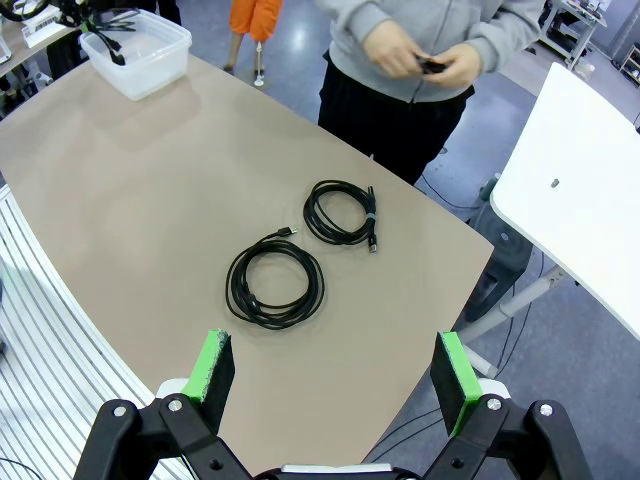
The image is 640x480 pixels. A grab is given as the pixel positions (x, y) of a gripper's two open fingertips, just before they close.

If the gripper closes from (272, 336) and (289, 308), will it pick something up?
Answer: No

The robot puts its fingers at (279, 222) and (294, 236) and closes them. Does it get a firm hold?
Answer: No

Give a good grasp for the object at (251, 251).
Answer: [[216, 294], [261, 274]]

